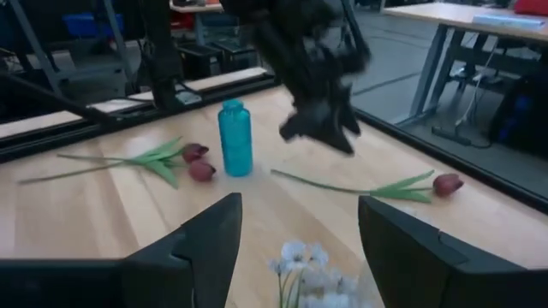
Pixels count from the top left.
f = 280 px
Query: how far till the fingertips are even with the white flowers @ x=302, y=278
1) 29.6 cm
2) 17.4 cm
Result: 2) 17.4 cm
